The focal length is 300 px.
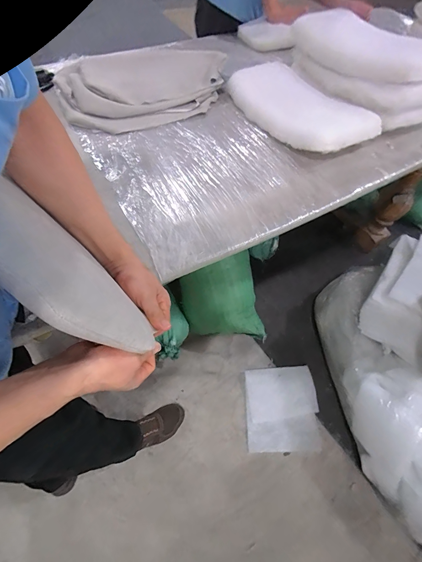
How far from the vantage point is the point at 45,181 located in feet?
1.33

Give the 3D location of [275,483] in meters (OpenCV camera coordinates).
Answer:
(0.220, 0.692, 1.027)

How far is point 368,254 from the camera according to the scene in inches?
62.59

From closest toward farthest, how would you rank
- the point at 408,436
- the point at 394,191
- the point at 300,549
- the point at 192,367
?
1. the point at 408,436
2. the point at 300,549
3. the point at 192,367
4. the point at 394,191

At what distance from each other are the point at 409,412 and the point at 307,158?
0.74 metres

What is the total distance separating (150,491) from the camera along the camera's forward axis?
3.281ft

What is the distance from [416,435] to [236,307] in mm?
629

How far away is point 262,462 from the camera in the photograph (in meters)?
1.07

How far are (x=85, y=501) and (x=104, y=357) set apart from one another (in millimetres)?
913

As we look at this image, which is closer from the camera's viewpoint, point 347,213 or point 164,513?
point 164,513

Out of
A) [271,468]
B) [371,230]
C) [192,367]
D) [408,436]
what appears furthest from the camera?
[371,230]

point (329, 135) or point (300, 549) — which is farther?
point (300, 549)

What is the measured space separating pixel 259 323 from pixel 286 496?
58.0 centimetres

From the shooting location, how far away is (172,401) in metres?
1.16

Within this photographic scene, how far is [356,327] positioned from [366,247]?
72.9 cm

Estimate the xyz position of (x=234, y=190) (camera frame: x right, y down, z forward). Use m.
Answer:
(0.055, -0.210, 0.696)

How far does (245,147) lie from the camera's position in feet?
2.60

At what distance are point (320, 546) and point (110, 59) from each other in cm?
163.2

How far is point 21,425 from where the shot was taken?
30.1cm

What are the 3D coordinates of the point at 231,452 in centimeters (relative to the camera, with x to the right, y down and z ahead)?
(7.2, 60.5, 105.9)

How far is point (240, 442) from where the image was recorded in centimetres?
107.7

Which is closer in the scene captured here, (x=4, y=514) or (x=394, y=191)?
(x=4, y=514)

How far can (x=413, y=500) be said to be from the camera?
0.84 metres
